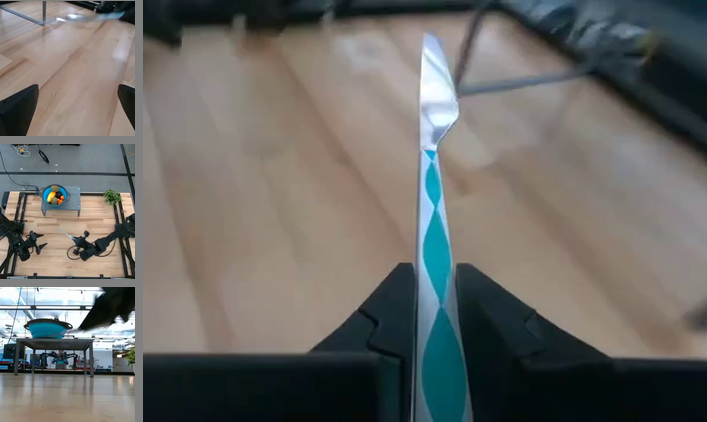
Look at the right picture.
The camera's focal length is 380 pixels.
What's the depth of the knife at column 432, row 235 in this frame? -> 4.4 in
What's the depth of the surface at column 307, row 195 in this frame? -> 11.1 in
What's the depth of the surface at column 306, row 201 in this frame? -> 11.0 in
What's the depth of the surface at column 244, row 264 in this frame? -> 9.2 in
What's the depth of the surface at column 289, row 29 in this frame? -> 17.6 in
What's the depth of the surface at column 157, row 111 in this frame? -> 12.2 in
